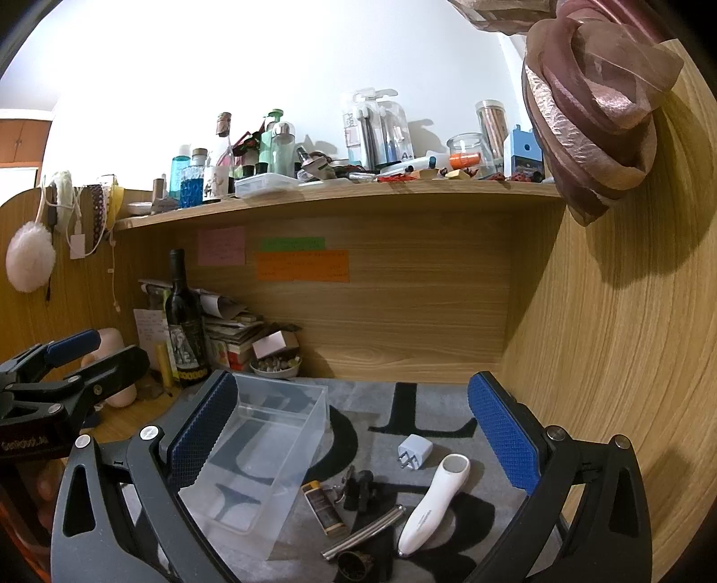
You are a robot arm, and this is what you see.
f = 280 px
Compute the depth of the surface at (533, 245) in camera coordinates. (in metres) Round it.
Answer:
I'd say 0.36 m.
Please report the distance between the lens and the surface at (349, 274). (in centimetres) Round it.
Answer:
54 cm or so.
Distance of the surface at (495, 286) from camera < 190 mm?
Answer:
No.
